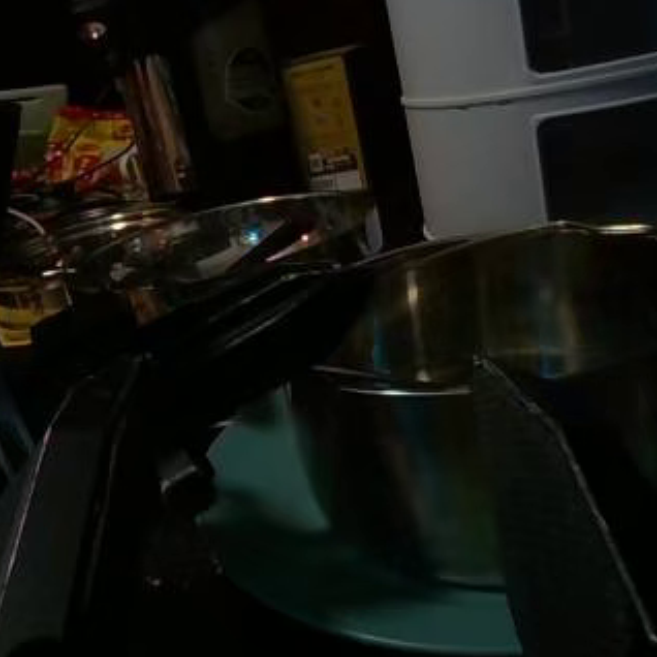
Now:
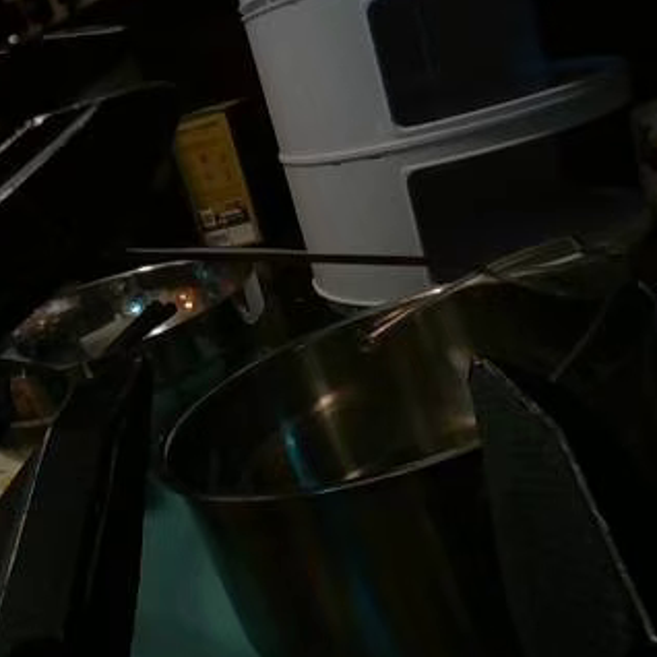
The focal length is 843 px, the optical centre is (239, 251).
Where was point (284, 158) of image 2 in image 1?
[406, 100]
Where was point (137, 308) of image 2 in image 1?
[254, 238]
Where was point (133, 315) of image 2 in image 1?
[250, 243]
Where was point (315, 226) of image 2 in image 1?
[431, 171]
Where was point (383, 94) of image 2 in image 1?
[521, 37]
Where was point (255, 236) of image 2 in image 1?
[361, 184]
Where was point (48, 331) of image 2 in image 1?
[167, 252]
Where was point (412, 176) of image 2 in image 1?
[541, 125]
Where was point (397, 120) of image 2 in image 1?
[533, 66]
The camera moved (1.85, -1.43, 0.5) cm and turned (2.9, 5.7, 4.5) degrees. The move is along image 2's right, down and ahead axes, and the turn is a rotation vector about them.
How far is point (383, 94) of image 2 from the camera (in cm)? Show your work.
In image 1: (521, 37)
Lens distortion: small
Corrected for the turn = (521, 37) rotated by (-2.9, -5.7, -4.5) degrees = (413, 70)
Shift in x = 413 - 383 = 30 px
Pixels from centre = 413 - 239 = 174 px
Depth = (focal length × move right - pixels from centre × move ahead) / shift = (843 × 1.85 - 174 × 0.5) / 30 = (1559.55 - 87) / 30 = 1472.55 / 30 = 49.1 cm
